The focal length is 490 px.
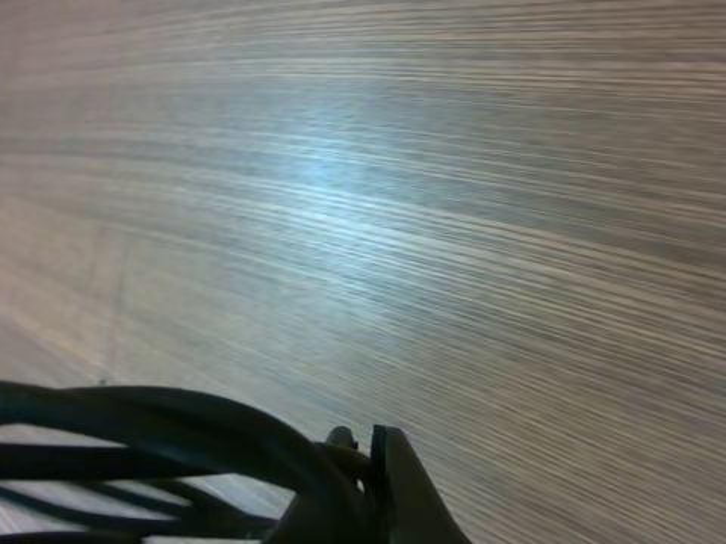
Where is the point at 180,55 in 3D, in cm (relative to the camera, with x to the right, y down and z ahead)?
(-11.5, -13.7, 31.0)

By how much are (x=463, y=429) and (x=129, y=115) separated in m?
0.295

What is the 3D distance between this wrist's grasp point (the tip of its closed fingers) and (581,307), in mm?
114

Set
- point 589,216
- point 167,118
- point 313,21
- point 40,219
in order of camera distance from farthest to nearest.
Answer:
point 40,219 > point 167,118 > point 313,21 > point 589,216

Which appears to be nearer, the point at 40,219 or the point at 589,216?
the point at 589,216

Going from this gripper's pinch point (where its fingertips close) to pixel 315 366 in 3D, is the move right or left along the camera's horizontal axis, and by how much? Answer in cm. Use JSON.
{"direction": "left", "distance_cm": 2.4}

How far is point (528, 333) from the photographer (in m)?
0.184

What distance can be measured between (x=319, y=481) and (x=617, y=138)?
0.533 feet

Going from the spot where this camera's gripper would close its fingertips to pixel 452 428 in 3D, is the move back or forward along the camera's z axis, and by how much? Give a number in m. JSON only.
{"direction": "forward", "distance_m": 0.101}

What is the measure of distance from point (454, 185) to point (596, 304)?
0.073 m

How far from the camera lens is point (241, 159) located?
0.895ft

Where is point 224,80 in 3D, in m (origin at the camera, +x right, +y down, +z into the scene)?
(-0.081, -0.112, 0.286)

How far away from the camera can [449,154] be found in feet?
0.680

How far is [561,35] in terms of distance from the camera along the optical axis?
0.187 metres

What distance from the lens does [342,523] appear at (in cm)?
6.2

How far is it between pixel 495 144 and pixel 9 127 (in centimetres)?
43.4

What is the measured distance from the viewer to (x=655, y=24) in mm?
170

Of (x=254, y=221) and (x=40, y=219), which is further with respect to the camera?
(x=40, y=219)

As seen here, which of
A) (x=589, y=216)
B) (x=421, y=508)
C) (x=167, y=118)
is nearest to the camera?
(x=421, y=508)

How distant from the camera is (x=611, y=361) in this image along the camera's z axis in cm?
16.8

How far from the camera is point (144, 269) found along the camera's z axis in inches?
12.16

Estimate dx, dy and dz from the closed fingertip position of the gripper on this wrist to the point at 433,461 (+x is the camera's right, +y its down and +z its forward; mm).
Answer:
(28, 43, 104)

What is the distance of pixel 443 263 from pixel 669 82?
4.04 inches

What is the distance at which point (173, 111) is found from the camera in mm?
308

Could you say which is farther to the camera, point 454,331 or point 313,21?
point 313,21

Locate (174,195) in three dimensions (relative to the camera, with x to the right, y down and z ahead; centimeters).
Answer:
(-11.5, -4.7, 30.0)

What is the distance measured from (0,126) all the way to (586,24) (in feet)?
1.575
